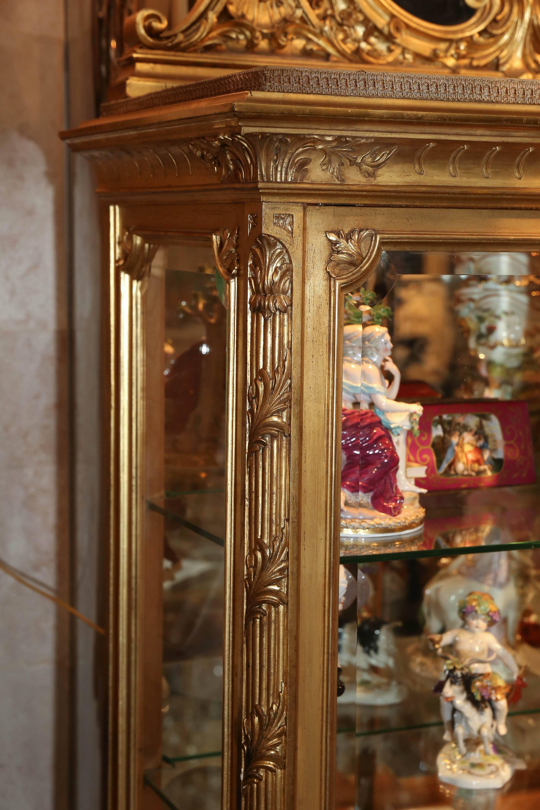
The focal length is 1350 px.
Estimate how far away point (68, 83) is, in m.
1.639
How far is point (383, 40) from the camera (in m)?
1.416
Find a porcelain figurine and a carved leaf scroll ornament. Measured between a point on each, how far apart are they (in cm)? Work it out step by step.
Porcelain figurine: at (375, 439), depth ≈ 129.1 cm
Carved leaf scroll ornament: at (269, 405), depth ≈ 118.9 cm
Difference across the image ≈ 10.6 cm
Depth difference = 129.1 - 118.9 = 10.2 cm
Distance = √(difference across the image² + depth difference²) = √(10.6² + 10.2²) = 14.7 cm
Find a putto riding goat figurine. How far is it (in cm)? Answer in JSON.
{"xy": [476, 697], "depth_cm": 148.2}
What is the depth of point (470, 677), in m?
1.486
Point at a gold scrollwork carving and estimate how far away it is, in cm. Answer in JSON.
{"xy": [288, 156], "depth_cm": 114.5}
